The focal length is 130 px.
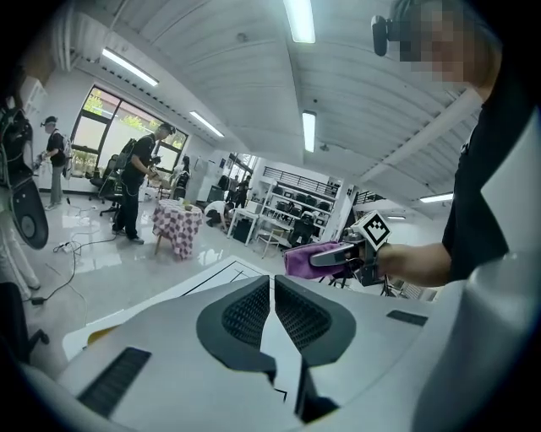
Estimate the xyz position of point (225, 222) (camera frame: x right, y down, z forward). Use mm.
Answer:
(-1286, 208, 3502)

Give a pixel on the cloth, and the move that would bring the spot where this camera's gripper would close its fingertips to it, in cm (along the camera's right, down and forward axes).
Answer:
(299, 262), offset (5.7, 5.4, 16.3)

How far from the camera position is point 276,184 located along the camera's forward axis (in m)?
4.092

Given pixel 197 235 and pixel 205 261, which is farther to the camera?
pixel 197 235

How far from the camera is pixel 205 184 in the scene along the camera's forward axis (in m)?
4.972

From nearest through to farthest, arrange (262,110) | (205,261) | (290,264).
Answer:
(290,264) → (205,261) → (262,110)

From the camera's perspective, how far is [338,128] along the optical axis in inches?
80.28

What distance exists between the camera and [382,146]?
6.104 feet

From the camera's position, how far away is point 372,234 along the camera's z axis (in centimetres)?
22.2

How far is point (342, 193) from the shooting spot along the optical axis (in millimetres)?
3740

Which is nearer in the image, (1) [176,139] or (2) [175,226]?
(2) [175,226]

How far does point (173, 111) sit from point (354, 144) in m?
5.225

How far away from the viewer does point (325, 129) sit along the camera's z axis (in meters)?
2.238

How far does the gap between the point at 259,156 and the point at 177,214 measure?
12.496 ft

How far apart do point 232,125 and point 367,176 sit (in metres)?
4.074

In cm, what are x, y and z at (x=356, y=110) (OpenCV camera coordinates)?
(131.1, -161.6, 141.3)

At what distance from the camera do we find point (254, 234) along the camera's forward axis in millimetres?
3428

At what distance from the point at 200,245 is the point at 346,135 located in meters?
3.620
